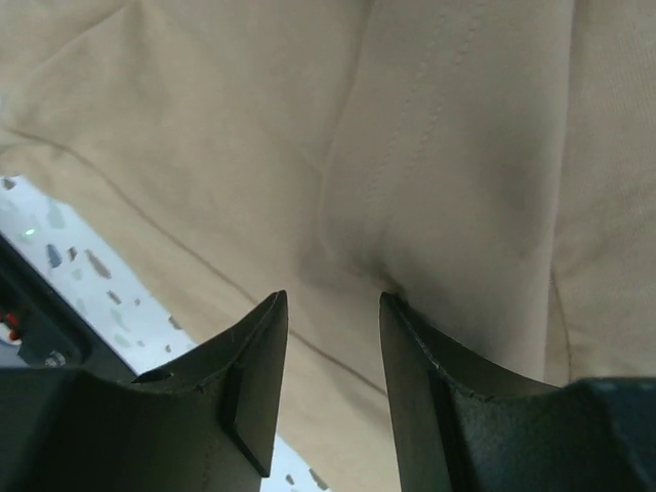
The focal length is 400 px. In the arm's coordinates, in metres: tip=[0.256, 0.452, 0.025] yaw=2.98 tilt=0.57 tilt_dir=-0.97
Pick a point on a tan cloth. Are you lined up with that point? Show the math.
Tan cloth: at (452, 154)
Where the gripper would land: (340, 290)
Gap right in the picture ≈ 0.036 m
Gap up in the picture ≈ 0.059 m
Picture right, in the arm's axes = (cos(yaw), sin(yaw)) = (cos(2.98), sin(2.98)) = (-0.987, 0.161)
Picture up, in the arm's axes = (-sin(yaw), cos(yaw)) = (-0.161, -0.987)
Move = gap right · picture right + gap up · picture up = 0.036 · (-0.987, 0.161) + 0.059 · (-0.161, -0.987) = (-0.045, -0.052) m
Goal = tip + move = (0.256, 0.452) + (-0.045, -0.052) = (0.211, 0.400) m
Length of the move = √((-0.045)² + (-0.052)²) = 0.069 m
Lined up (within 0.02 m)? 0.069 ≥ 0.02, so no
